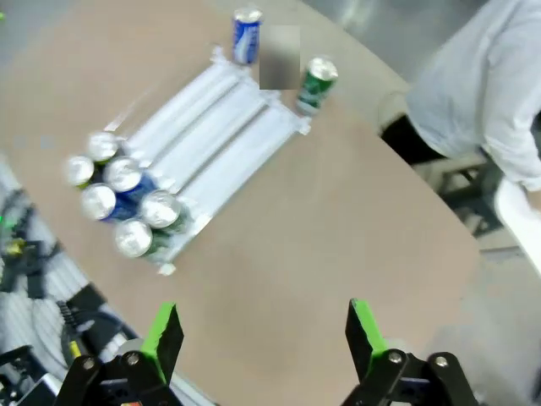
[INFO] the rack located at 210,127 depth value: 53.2 cm
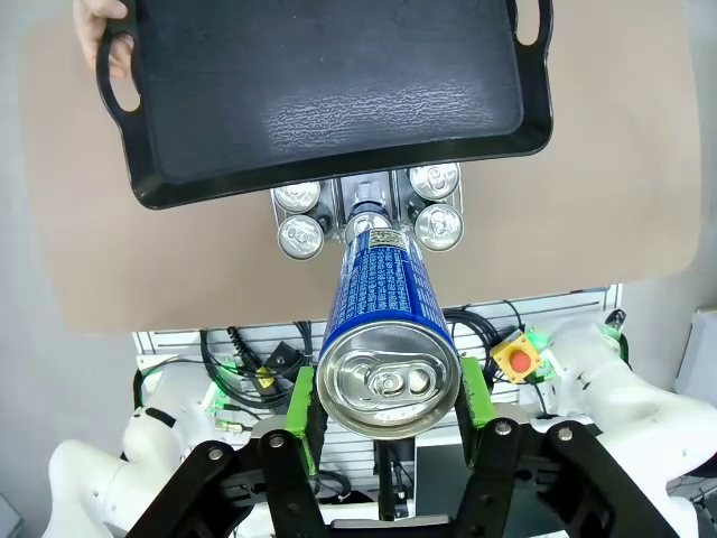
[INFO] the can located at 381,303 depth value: 15.1 cm
